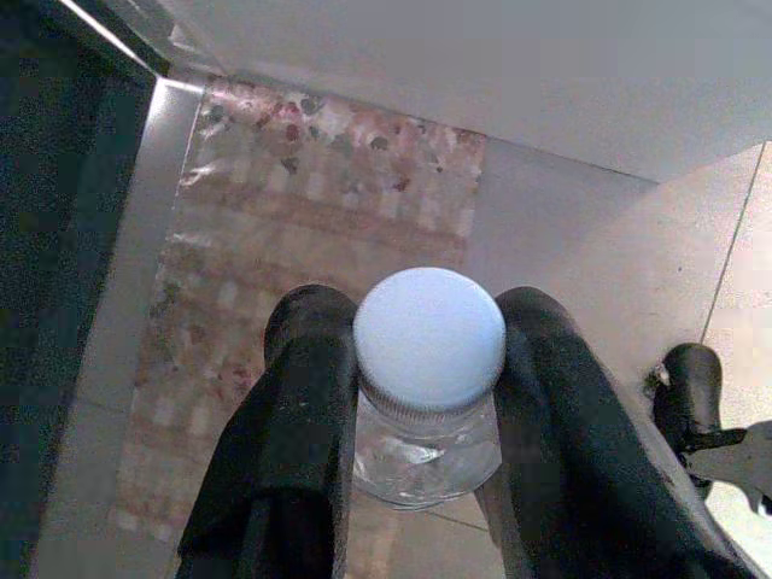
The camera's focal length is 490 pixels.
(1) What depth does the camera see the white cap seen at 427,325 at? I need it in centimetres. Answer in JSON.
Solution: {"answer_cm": 8.3}
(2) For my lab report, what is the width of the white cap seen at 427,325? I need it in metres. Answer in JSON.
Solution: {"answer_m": 0.025}
